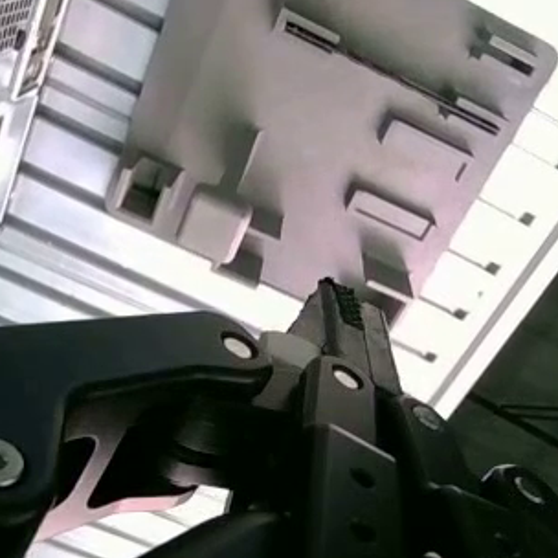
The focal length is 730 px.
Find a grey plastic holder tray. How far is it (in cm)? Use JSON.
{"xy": [331, 109], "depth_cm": 43.9}
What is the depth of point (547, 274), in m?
0.50
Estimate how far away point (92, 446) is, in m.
0.10
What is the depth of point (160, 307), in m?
0.52
